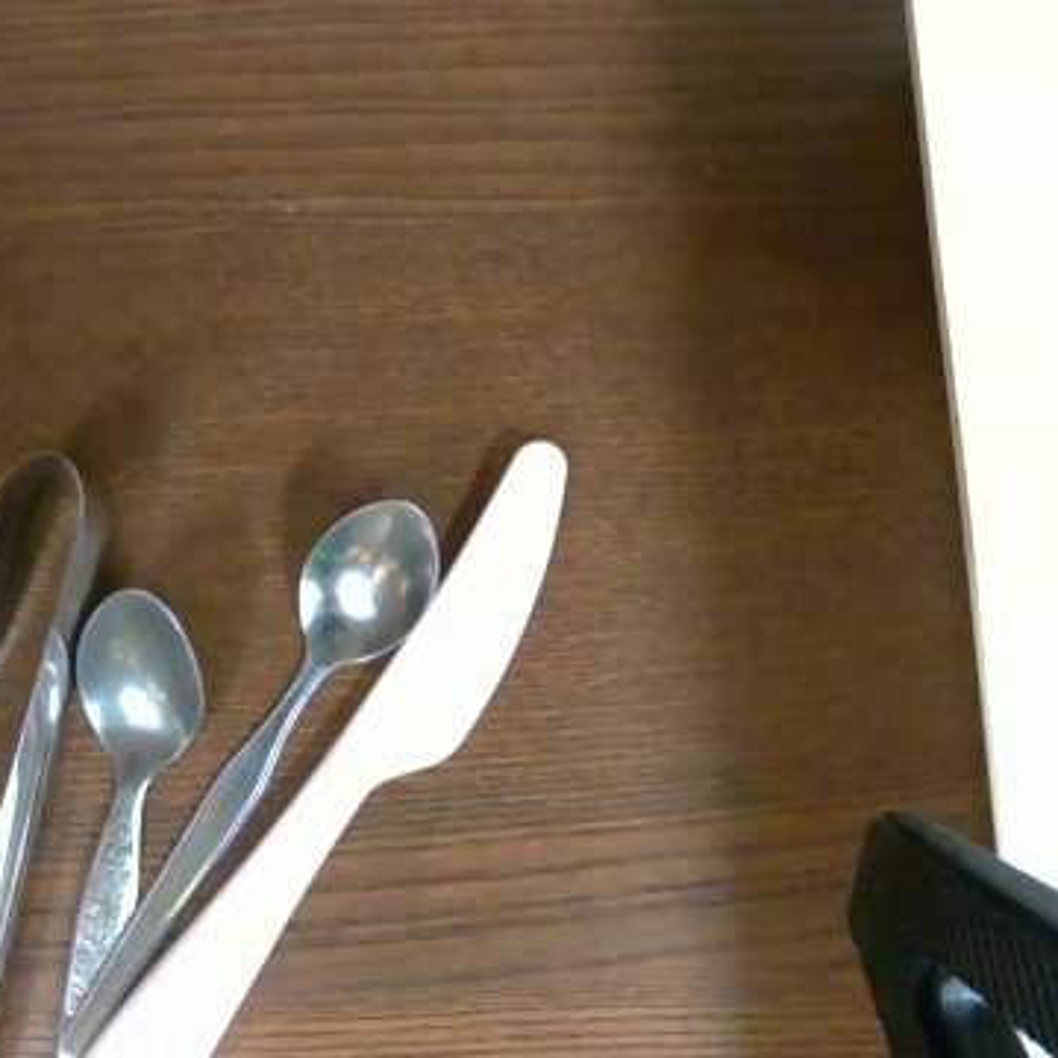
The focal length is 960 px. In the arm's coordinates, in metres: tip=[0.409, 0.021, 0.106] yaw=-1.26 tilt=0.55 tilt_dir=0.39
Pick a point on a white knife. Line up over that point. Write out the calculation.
White knife: pixel (427, 700)
Spot straight below the gripper: (426, 736)
Gap right in the picture ≈ 0.001 m
Gap up in the picture ≈ 0.008 m
Picture right, in the arm's axes = (cos(yaw), sin(yaw)) = (cos(-1.26), sin(-1.26)) = (0.306, -0.952)
Picture up, in the arm's axes = (-sin(yaw), cos(yaw)) = (0.952, 0.306)
Move = gap right * picture right + gap up * picture up = 0.001 * (0.306, -0.952) + 0.008 * (0.952, 0.306) = (0.008, 0.001) m
Goal = tip + move = (0.409, 0.021) + (0.008, 0.001) = (0.417, 0.022) m
Distance to move = sqrt(0.008^2 + 0.001^2) = 0.008 m
Already lined up (within 0.02 m)? 0.008 < 0.02, so yes
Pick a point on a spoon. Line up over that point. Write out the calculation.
Spoon: pixel (142, 680)
Spot straight below the gripper: (426, 736)
Gap right in the picture ≈ -0.057 m
Gap up in the picture ≈ 0.012 m
Picture right, in the arm's axes = (cos(yaw), sin(yaw)) = (cos(-1.26), sin(-1.26)) = (0.306, -0.952)
Picture up, in the arm's axes = (-sin(yaw), cos(yaw)) = (0.952, 0.306)
Move = gap right * picture right + gap up * picture up = -0.057 * (0.306, -0.952) + 0.012 * (0.952, 0.306) = (-0.006, 0.058) m
Goal = tip + move = (0.409, 0.021) + (-0.006, 0.058) = (0.403, 0.079) m
Distance to move = sqrt((-0.006)^2 + 0.058^2) = 0.058 m
Already lined up (within 0.02 m)? 0.058 >= 0.02, so no
